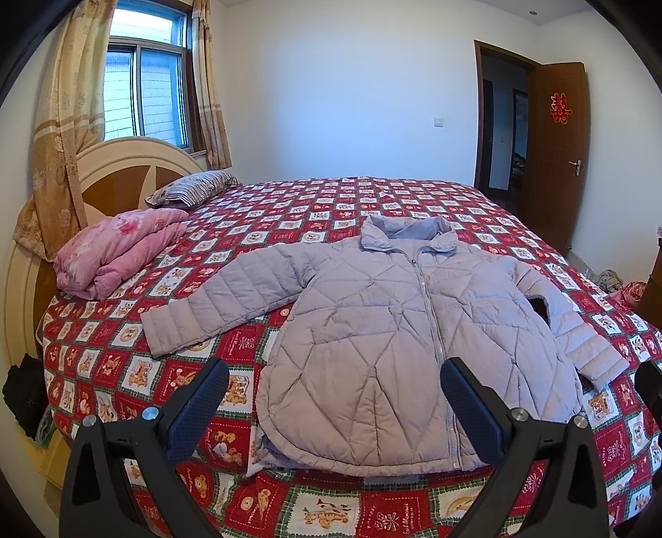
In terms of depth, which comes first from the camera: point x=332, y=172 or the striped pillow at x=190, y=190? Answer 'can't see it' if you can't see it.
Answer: The striped pillow at x=190, y=190 is closest.
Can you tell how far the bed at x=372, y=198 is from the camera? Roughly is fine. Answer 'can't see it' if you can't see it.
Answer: Close to 4 feet.
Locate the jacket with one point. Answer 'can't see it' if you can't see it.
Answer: x=385, y=331
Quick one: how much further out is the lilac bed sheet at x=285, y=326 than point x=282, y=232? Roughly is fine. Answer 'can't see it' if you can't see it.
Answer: can't see it
